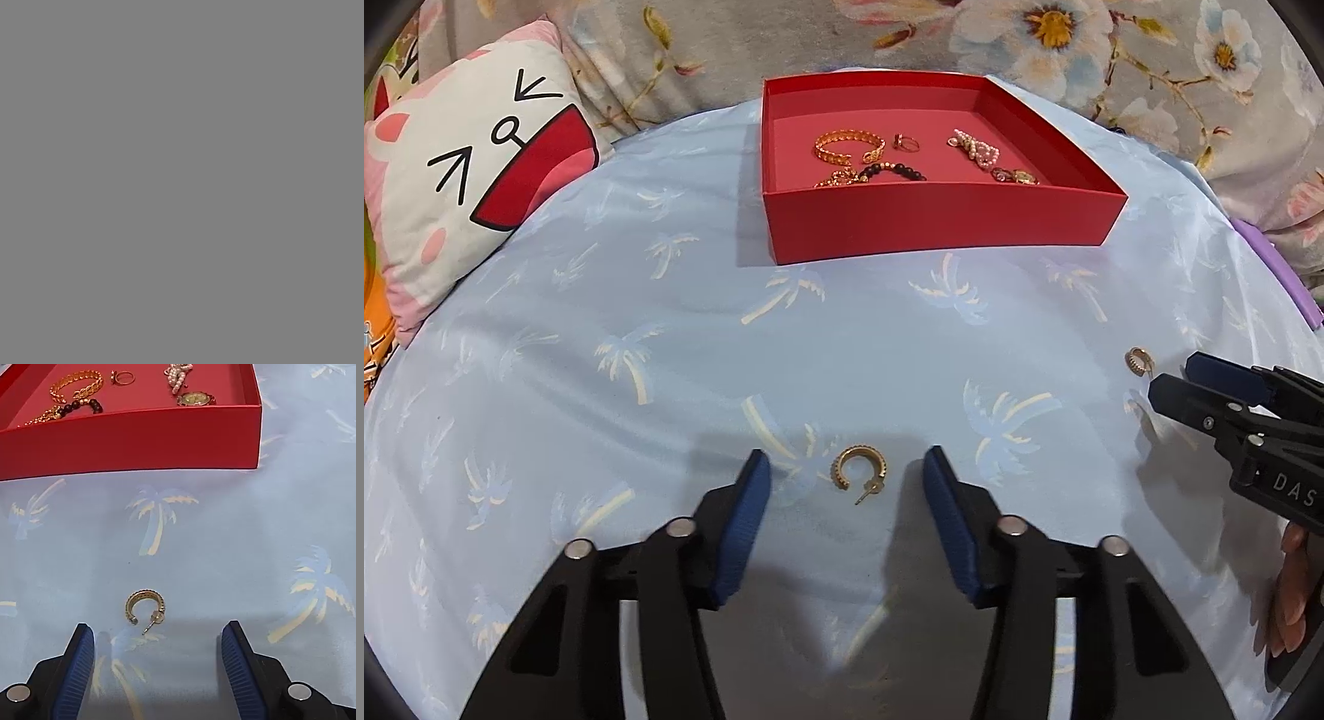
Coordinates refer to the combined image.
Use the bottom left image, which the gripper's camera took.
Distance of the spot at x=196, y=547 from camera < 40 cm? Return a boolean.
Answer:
true
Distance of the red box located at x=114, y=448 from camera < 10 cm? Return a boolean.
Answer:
false
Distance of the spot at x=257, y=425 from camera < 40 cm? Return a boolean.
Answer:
true
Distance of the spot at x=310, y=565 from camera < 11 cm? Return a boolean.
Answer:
false
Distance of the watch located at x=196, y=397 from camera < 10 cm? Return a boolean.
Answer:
false
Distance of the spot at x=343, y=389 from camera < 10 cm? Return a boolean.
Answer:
false
